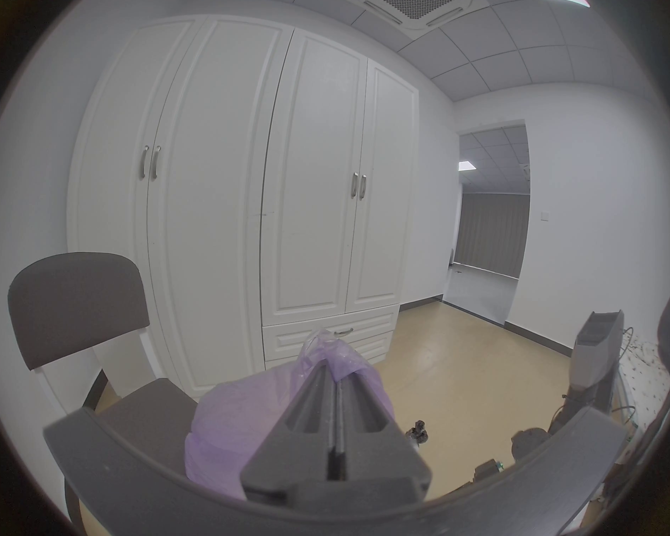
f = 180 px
Between the spot at pixel <385, 335> and the spot at pixel <253, 301>, the one lying at greater depth is the spot at pixel <385, 335>.
The z-distance from the camera to the spot at pixel <485, 313> is 79.0 inches.
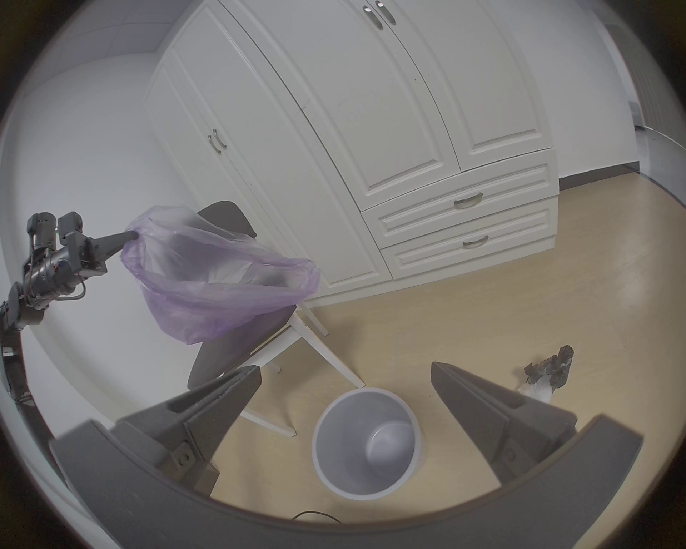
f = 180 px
Between the spot at pixel <440, 241> and the spot at pixel <430, 114>, the one lying at greater depth is the spot at pixel <440, 241>.
The z-distance from the camera to the spot at pixel <384, 365> is 25.5 inches.
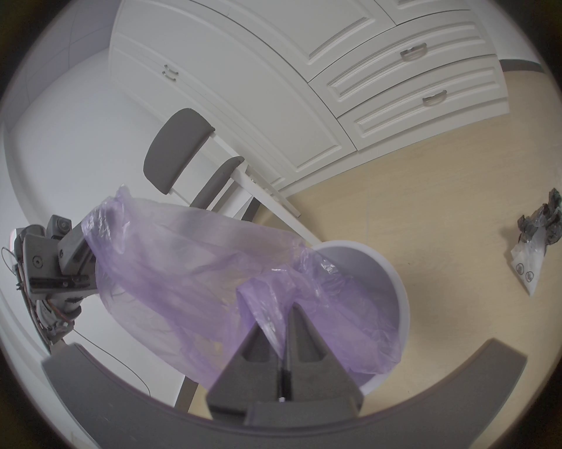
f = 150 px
Between the spot at pixel <217, 180> and the spot at pixel <357, 175>, the one lying at greater depth is the spot at pixel <357, 175>.
The z-distance from the camera to the spot at pixel <418, 236> is 12.7 inches.
